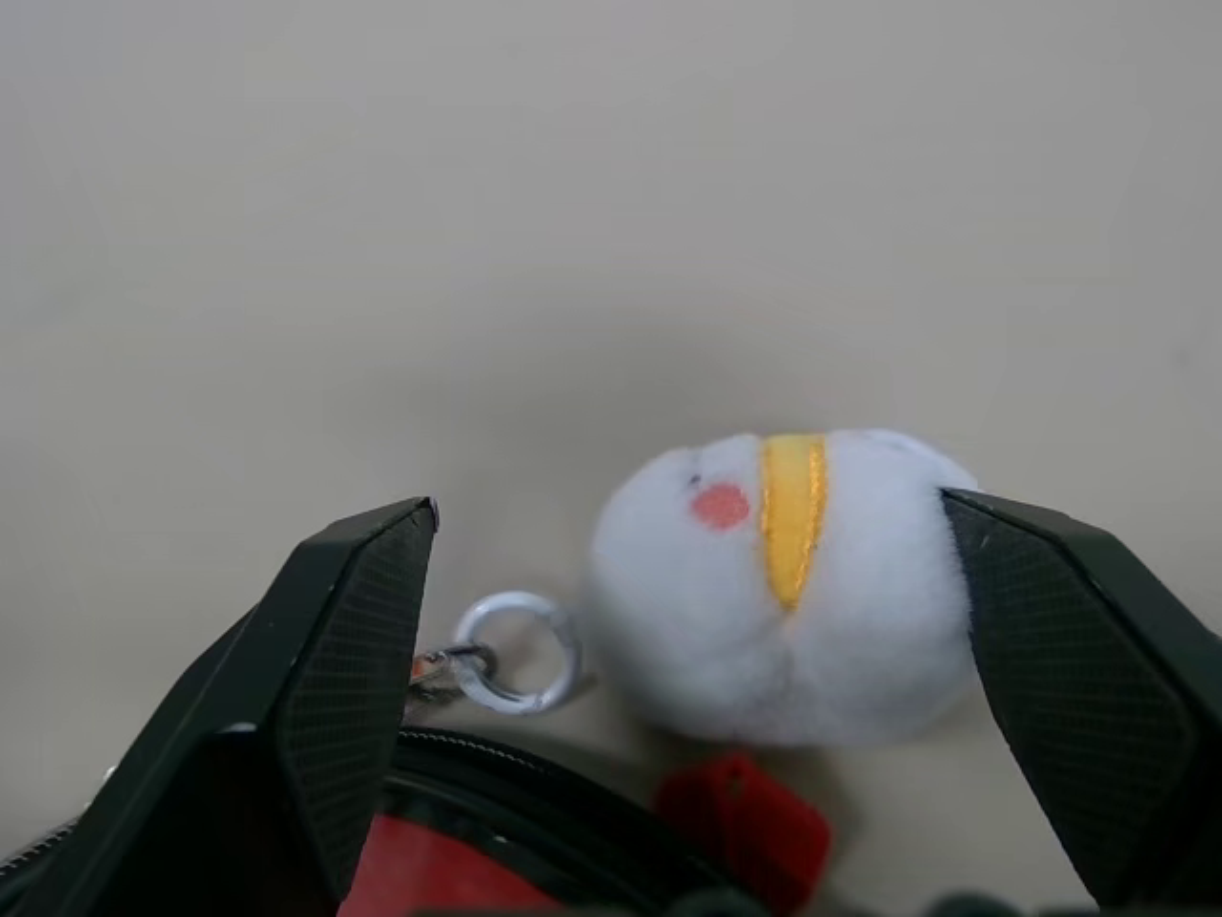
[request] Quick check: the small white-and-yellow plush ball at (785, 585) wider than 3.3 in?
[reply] No.
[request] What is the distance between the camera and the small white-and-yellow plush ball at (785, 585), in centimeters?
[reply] 9.4 cm, roughly.
